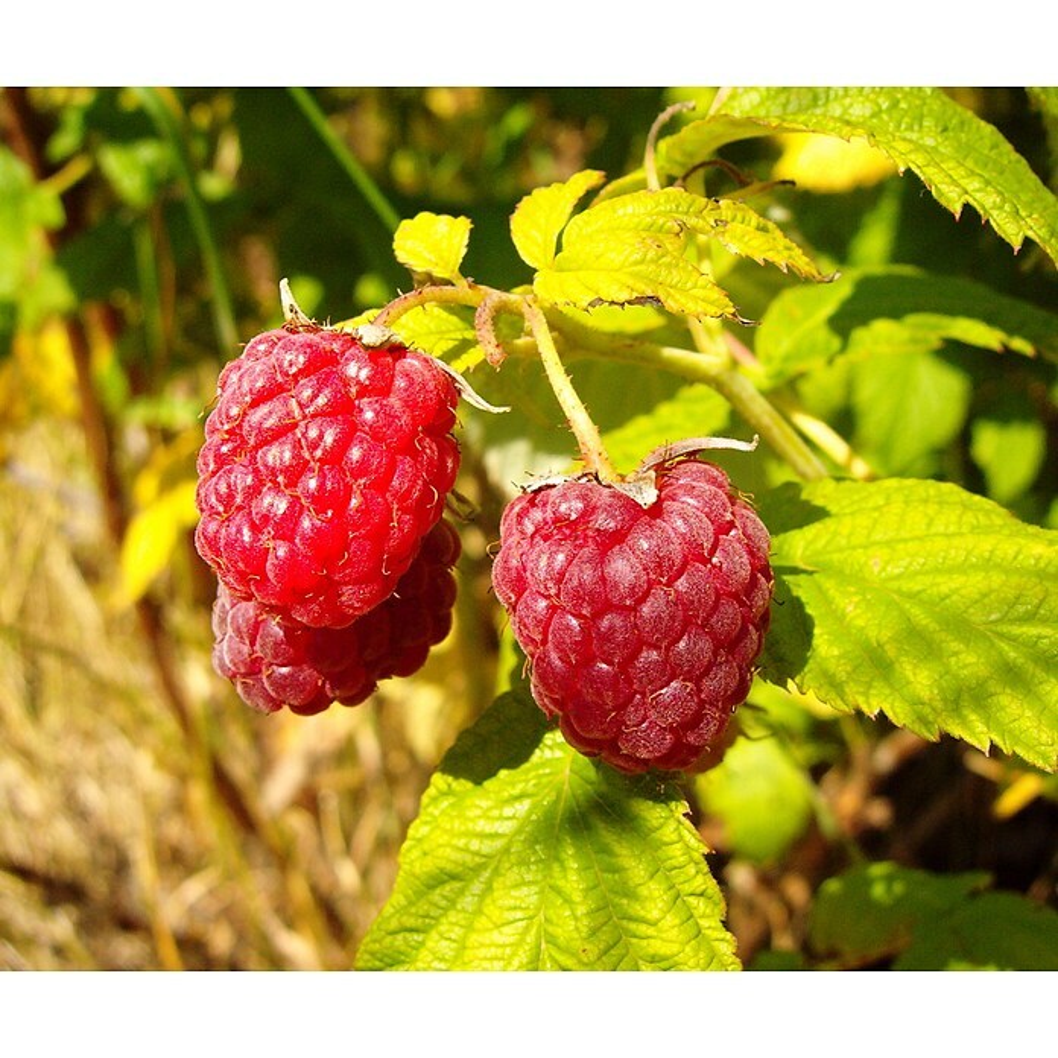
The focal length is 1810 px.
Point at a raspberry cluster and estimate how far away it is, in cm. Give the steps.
Position in the image: (326, 517)
Endpoints: (316, 712), (338, 332)
Size in pixels = √((338 - 316)² + (712 - 332)²) = 381 px
Actual size ≈ 2.7 cm
Depth = focal length × actual size / size in pixels = 1810 × 2.7 / 381 = 12.8 cm
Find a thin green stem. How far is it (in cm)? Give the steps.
Position in the image: (715, 379)
Endpoints: (578, 327), (824, 467)
Size in pixels = √((824 - 578)² + (467 - 327)²) = 283 px
Actual size ≈ 2.5 cm
Depth = focal length × actual size / size in pixels = 1810 × 2.5 / 283 = 16.0 cm
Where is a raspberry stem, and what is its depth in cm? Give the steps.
Position in the image: (569, 395)
Endpoints: (523, 298), (607, 481)
Size in pixels = √((607 - 523)² + (481 - 298)²) = 201 px
Actual size ≈ 1.4 cm
Depth = focal length × actual size / size in pixels = 1810 × 1.4 / 201 = 12.6 cm
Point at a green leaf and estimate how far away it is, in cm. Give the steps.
Position in the image: (546, 865)
Endpoints: (406, 847), (719, 893)
Size in pixels = √((719 - 406)² + (893 - 847)²) = 316 px
Actual size ≈ 2.5 cm
Depth = focal length × actual size / size in pixels = 1810 × 2.5 / 316 = 14.3 cm
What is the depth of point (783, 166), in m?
0.230
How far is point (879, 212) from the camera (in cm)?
22.3
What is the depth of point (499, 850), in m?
0.147
